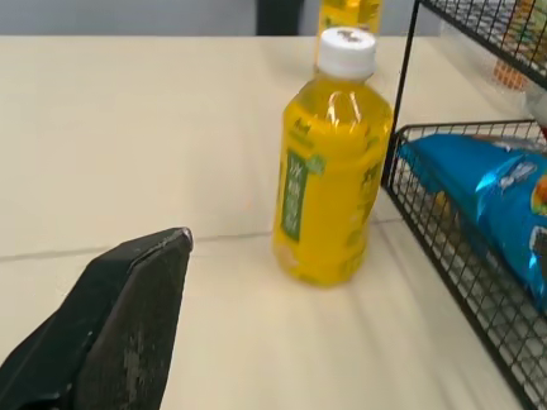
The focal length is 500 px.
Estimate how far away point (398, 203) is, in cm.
39.1
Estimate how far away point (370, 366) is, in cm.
27.7
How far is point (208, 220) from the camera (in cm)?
36.0
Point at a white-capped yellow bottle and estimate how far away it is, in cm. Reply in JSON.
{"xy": [337, 122], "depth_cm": 25.5}
